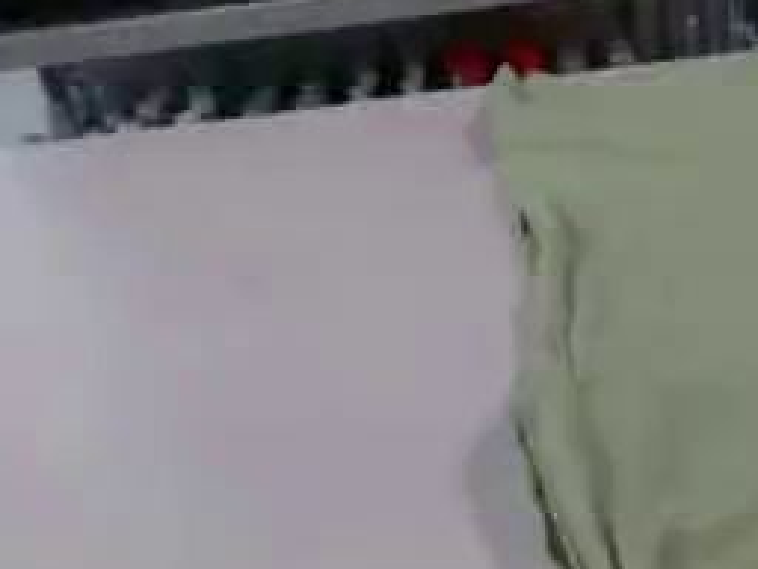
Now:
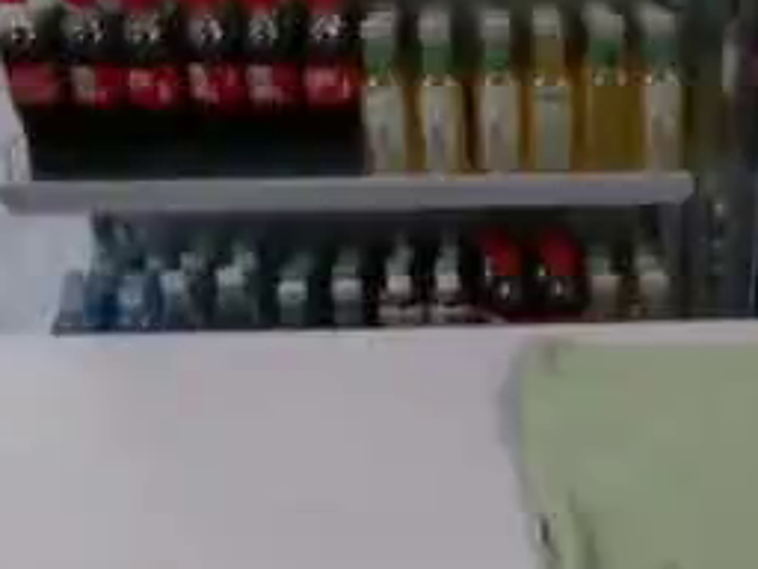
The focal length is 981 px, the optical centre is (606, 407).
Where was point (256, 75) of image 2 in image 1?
out of view
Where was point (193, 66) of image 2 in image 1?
out of view
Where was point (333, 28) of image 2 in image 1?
out of view
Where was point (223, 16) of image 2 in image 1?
out of view
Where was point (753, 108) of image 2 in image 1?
out of view
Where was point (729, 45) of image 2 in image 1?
out of view
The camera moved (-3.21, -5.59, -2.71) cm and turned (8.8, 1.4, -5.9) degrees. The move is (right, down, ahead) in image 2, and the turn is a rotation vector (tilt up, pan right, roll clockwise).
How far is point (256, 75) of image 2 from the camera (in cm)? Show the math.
In image 1: out of view, so can't triangulate
Depth ≈ 122.3 cm
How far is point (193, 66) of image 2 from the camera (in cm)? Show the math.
In image 1: out of view, so can't triangulate
Depth ≈ 120.9 cm
